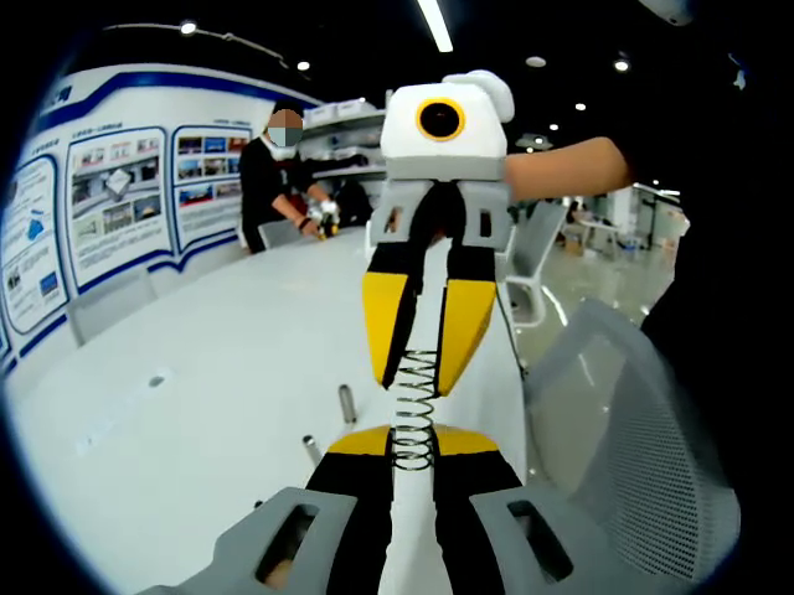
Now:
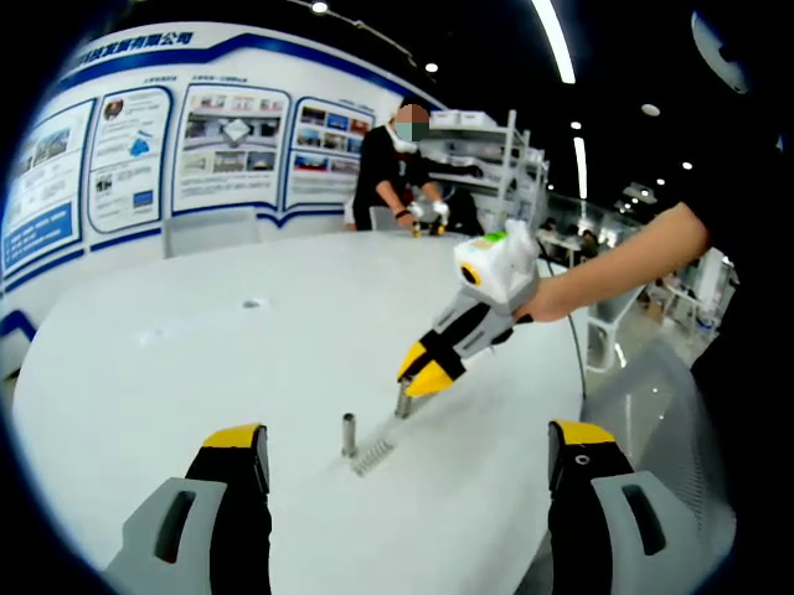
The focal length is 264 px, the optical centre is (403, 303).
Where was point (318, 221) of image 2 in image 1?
[215, 253]
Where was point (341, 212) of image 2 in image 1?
[235, 237]
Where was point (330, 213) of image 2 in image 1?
[226, 242]
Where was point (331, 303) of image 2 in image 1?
[230, 352]
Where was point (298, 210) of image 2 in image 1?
[193, 248]
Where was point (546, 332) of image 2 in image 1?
hidden
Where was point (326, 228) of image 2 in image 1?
[225, 259]
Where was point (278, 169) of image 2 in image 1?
[165, 211]
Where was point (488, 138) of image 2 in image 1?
[368, 123]
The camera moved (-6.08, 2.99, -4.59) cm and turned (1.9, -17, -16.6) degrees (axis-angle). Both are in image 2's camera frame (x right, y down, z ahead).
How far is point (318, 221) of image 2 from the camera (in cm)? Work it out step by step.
Same point in image 1: (215, 253)
Lens distortion: too large to triangulate
Depth by eye ≈ 240.1 cm
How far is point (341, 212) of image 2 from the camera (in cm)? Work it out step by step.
Same point in image 1: (235, 237)
Lens distortion: too large to triangulate
Depth by eye ≈ 257.4 cm
